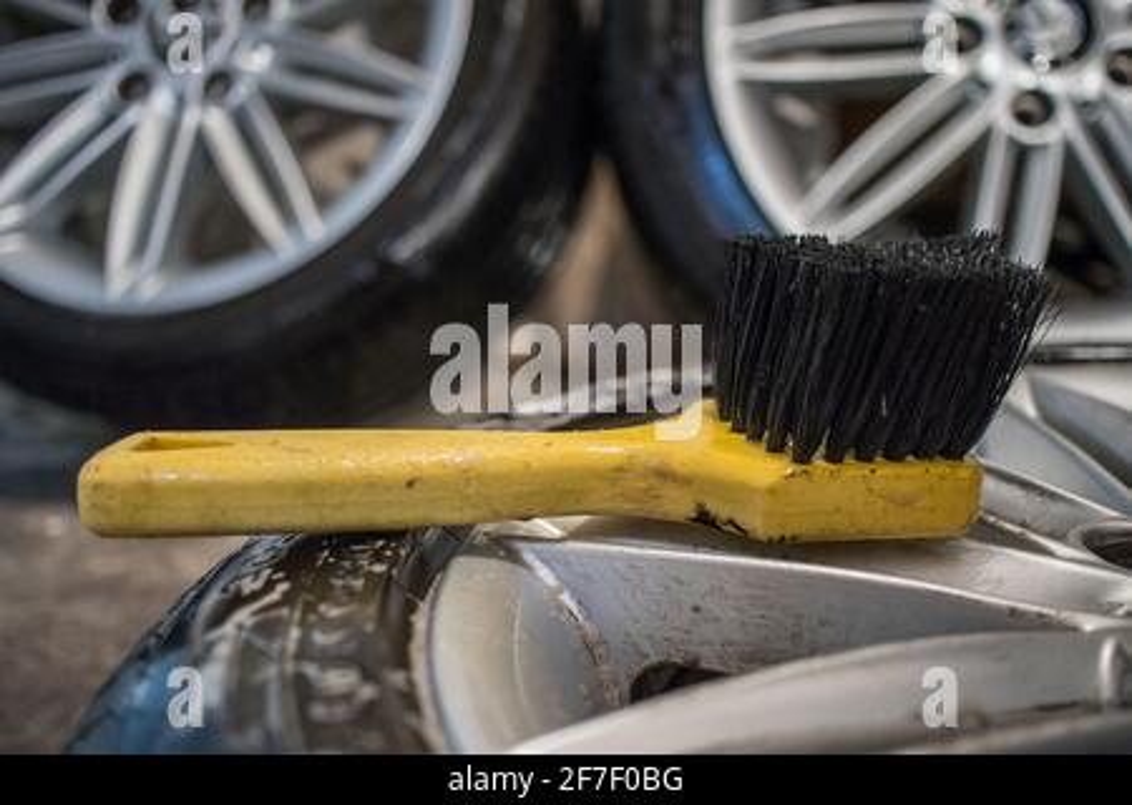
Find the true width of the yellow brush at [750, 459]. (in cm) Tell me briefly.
The yellow brush at [750, 459] has a width of 7.0 centimeters.
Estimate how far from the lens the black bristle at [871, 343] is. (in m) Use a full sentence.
The distance between the lens and the black bristle at [871, 343] is 0.431 meters.
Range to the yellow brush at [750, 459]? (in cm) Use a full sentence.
The yellow brush at [750, 459] appears at a camera distance of 43.0 centimeters.
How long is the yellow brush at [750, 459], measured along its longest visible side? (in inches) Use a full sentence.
A ruler laid along the yellow brush at [750, 459] would read about 9.5 inches.
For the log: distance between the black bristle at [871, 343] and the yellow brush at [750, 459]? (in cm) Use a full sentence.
Measured in 3D, the distance from the black bristle at [871, 343] to the yellow brush at [750, 459] is 4.3 centimeters.
